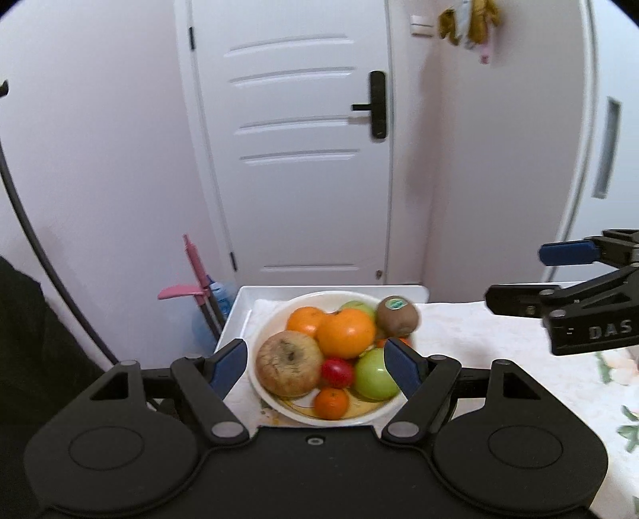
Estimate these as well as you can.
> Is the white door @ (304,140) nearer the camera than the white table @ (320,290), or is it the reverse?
the white table
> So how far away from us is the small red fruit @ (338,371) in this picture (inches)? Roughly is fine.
11 inches
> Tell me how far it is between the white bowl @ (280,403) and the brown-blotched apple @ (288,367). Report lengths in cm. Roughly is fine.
5 centimetres
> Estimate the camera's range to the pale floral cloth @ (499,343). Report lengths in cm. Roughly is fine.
35 centimetres
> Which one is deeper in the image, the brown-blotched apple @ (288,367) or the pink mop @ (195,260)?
the pink mop
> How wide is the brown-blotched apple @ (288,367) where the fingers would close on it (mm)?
68 millimetres
